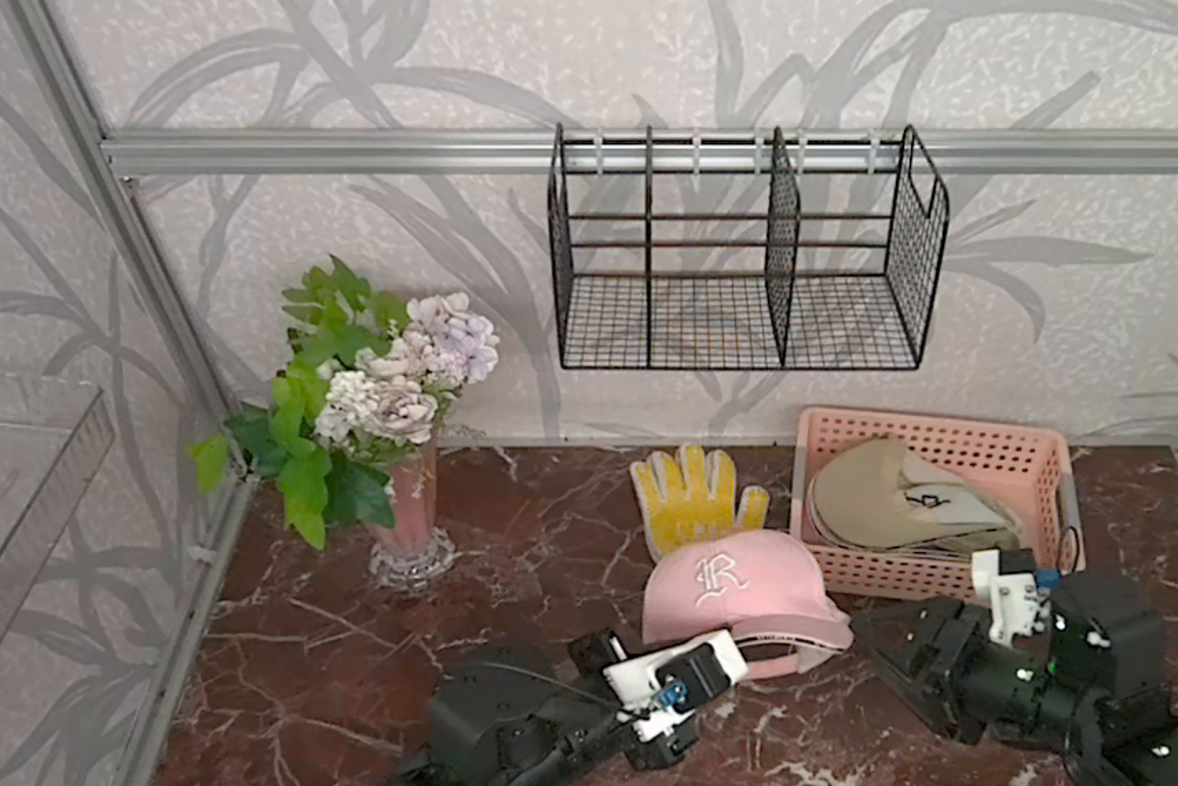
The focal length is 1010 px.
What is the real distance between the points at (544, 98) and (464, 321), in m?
0.221
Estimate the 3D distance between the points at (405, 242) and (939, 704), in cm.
71.5
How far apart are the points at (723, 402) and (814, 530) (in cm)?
26.0
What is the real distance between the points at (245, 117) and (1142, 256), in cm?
91.8
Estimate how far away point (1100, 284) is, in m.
1.111
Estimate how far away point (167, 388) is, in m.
1.125
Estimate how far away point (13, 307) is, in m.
0.872
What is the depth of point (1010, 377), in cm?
121.0
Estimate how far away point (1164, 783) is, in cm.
58.9
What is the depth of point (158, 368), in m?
1.106
